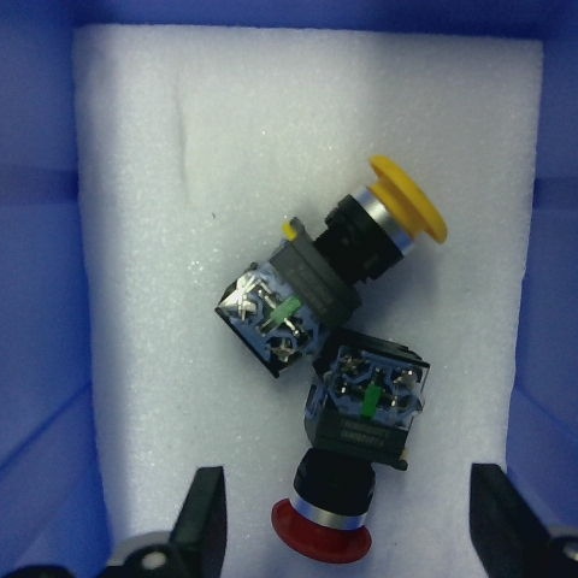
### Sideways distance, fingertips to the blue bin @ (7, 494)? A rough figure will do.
10cm to the left

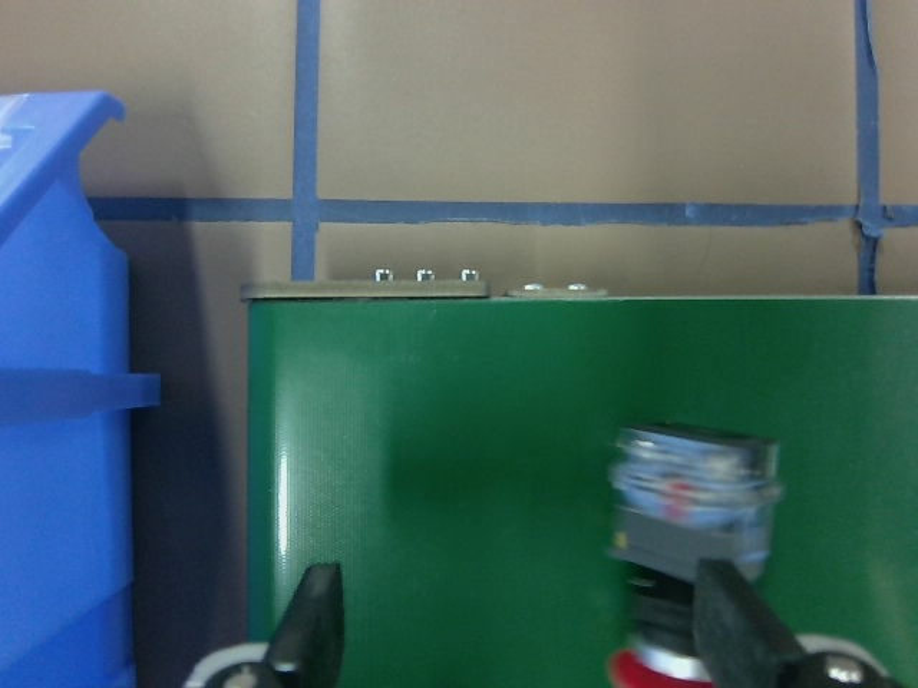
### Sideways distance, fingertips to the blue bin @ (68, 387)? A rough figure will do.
14cm to the left

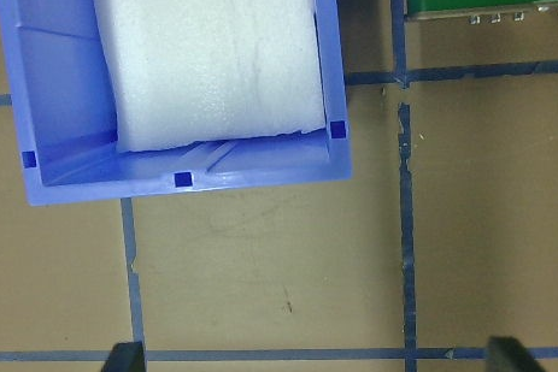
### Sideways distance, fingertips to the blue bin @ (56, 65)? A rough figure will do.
15cm to the left

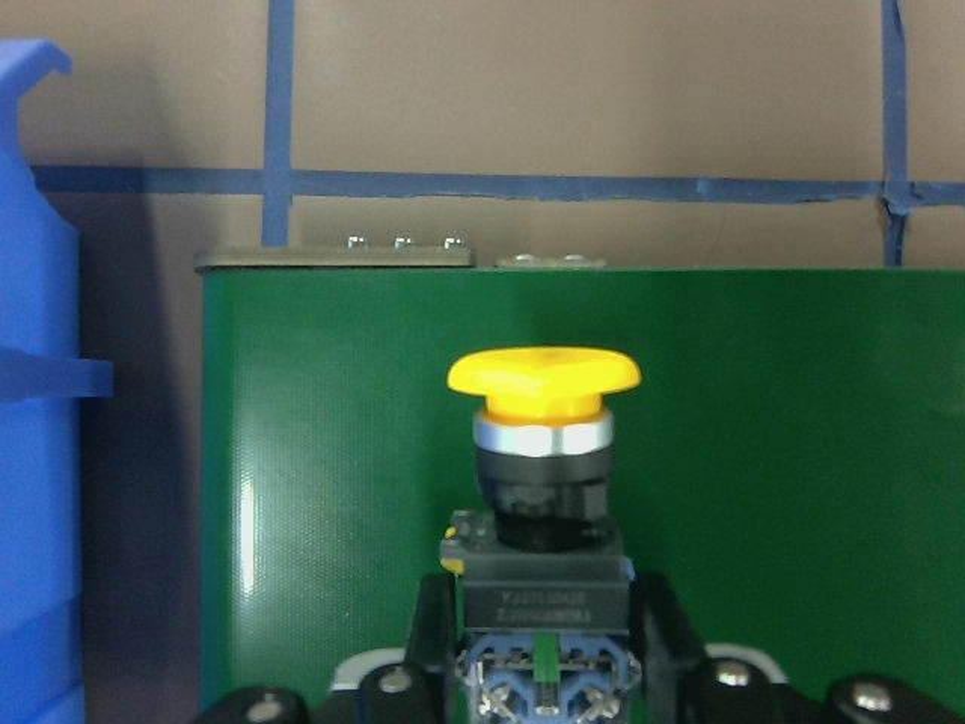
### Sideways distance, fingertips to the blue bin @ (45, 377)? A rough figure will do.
15cm to the left

